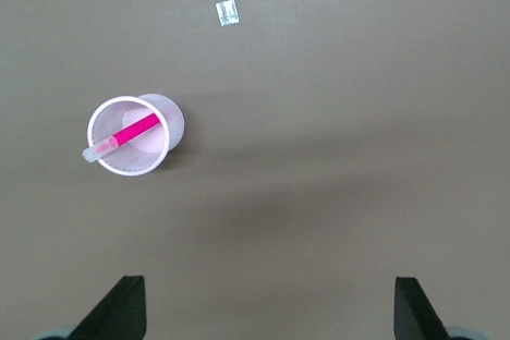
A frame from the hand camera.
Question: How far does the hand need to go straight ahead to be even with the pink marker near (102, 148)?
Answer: Roughly 30.1 cm.

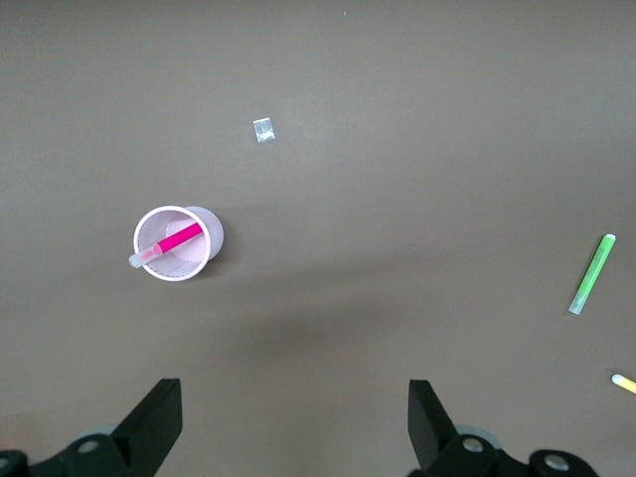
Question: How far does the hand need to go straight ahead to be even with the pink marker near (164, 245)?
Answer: Roughly 30.3 cm.

